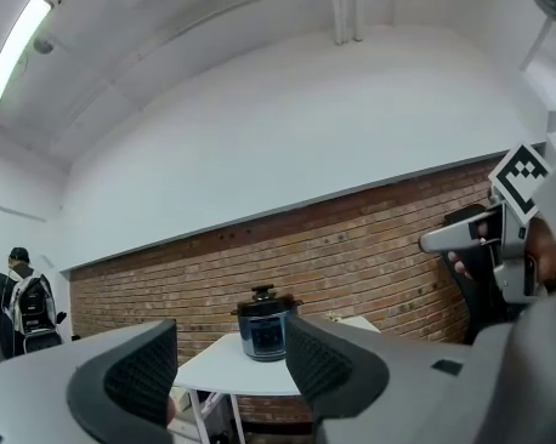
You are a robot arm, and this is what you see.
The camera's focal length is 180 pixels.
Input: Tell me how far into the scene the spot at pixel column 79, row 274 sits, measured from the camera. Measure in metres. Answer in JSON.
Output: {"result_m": 1.373}
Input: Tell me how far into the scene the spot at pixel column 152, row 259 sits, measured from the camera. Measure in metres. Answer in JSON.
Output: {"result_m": 1.237}
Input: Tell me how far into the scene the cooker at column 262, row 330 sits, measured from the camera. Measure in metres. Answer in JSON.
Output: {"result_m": 0.595}
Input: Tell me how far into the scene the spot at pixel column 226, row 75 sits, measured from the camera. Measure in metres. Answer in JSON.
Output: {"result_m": 1.405}
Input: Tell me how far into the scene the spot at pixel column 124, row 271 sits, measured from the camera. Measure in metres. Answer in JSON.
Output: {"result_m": 1.260}
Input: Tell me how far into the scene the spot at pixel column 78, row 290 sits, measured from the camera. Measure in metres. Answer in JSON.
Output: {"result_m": 1.326}
